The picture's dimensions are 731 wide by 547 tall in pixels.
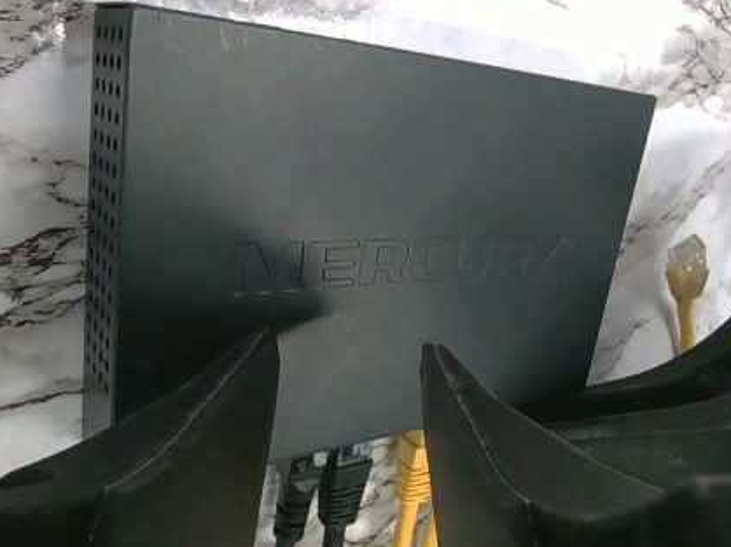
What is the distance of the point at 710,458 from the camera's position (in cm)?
19.4

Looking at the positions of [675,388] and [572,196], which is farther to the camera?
[675,388]

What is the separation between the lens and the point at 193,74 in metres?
0.13

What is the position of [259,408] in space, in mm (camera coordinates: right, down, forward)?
(-21, 26, 134)

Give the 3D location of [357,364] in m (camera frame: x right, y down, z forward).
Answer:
(-0.002, 0.023, 0.170)

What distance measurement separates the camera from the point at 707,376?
0.23m

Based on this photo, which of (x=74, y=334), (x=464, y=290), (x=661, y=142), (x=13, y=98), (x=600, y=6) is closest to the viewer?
(x=13, y=98)

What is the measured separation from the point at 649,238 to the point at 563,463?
219 millimetres

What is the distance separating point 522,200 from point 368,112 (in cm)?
5.8

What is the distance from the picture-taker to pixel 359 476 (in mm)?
195

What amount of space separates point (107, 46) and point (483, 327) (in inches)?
4.72

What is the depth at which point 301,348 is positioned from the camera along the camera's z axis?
15.9cm

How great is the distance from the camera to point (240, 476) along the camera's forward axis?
114mm

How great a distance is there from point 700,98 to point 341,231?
0.601ft

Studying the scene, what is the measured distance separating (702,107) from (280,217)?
0.20m

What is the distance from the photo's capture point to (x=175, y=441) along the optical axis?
0.281ft

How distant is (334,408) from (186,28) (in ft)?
0.31

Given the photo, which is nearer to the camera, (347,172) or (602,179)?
(347,172)

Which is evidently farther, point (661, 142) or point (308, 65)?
point (661, 142)

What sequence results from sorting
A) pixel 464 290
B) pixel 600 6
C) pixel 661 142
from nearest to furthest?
pixel 464 290, pixel 600 6, pixel 661 142

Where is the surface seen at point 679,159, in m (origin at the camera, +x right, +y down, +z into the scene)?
(0.124, -0.045, 0.269)

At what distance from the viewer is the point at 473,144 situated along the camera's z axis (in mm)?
170

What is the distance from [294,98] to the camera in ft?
0.46
